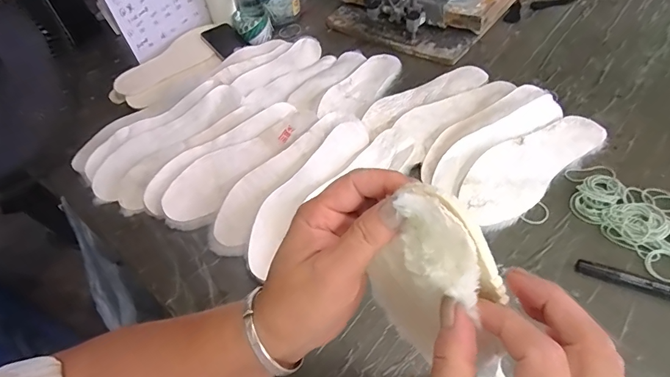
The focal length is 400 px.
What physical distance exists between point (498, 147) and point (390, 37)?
1.382 ft

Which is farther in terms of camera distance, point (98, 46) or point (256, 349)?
point (98, 46)

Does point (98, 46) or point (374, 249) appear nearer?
point (374, 249)

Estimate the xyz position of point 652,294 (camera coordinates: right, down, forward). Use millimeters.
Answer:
(358, 119, 451)

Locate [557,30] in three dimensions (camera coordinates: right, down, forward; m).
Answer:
(0.460, -0.327, 0.827)

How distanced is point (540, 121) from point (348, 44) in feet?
1.50

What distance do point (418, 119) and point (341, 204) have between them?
0.47 m

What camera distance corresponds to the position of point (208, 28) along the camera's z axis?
0.94m

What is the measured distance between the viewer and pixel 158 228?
601 mm

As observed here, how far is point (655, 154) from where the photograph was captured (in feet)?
1.93

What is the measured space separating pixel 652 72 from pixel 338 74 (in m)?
0.56

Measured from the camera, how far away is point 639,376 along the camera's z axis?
15.91 inches

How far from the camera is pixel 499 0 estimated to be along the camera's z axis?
83.9cm

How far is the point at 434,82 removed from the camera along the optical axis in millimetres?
748

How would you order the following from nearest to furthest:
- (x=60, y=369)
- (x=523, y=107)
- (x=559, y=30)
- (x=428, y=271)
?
(x=428, y=271)
(x=60, y=369)
(x=523, y=107)
(x=559, y=30)

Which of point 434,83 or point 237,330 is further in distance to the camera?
point 434,83

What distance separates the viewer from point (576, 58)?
75.7 centimetres

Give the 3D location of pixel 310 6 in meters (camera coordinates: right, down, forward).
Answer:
(-0.065, -0.482, 1.059)

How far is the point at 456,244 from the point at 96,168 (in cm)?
66.8

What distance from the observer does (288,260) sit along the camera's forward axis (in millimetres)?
232

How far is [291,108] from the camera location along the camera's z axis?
27.56 inches

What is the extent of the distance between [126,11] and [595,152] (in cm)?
89.8

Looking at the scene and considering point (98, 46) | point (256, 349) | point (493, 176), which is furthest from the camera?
point (98, 46)
